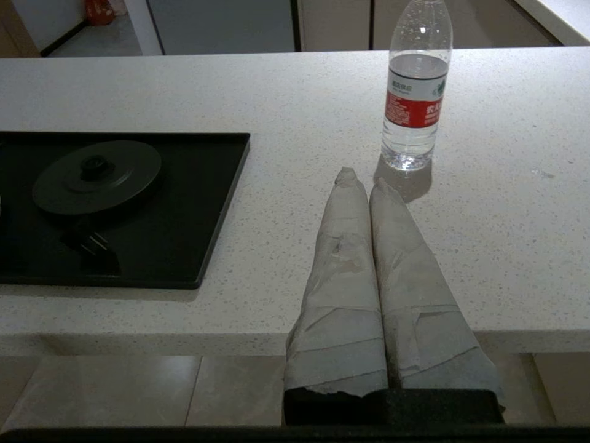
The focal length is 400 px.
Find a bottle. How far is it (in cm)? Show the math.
Pixel: (420, 50)
Opposite edges: (388, 80), (444, 88)
Span in the image = sqrt((444 - 388)^2 + (88 - 80)^2) = 57 px
Real span ≈ 5.9 cm
Distance from the camera = focal length * real span / span in the image = 400 * 5.9 / 57 = 41.4 cm
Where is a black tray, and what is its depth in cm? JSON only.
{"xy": [161, 239], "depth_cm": 38.9}
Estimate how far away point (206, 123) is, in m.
0.552
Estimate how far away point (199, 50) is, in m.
1.690
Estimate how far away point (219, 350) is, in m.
0.333
